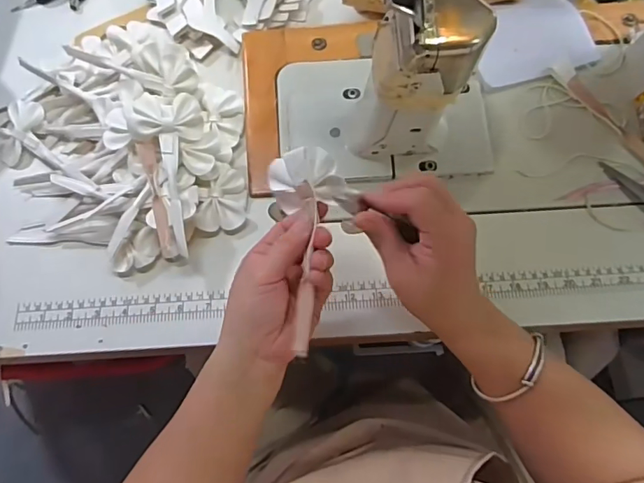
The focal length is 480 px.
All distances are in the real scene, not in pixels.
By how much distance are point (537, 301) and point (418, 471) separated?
0.653 ft

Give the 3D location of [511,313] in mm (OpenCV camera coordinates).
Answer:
(171, 65, 442)

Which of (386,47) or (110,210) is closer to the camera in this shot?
(386,47)

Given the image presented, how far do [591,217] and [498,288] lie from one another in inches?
4.76

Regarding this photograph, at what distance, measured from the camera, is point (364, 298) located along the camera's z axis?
44.7 cm

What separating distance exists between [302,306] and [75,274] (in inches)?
9.52

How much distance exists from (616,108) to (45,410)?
46.50 inches

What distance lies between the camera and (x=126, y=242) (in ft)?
1.484

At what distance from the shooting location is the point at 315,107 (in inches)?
19.63

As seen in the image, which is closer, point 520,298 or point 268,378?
point 268,378

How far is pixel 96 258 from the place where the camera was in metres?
0.459

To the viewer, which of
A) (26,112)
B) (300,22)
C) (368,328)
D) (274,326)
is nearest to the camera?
(274,326)

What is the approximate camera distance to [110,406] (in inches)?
41.80

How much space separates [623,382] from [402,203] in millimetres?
917

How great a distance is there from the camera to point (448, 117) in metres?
0.495

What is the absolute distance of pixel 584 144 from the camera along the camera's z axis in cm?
48.9

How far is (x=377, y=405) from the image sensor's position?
0.541 m

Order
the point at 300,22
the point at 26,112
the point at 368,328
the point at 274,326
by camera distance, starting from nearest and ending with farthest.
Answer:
1. the point at 274,326
2. the point at 368,328
3. the point at 26,112
4. the point at 300,22

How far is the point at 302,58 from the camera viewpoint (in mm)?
518

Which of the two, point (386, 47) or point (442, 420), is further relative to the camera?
point (442, 420)

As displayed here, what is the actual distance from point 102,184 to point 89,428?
827 millimetres

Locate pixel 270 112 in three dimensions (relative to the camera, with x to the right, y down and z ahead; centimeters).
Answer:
(-5.4, -13.6, 50.4)

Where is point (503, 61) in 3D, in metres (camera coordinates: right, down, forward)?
(0.188, -0.187, 0.504)
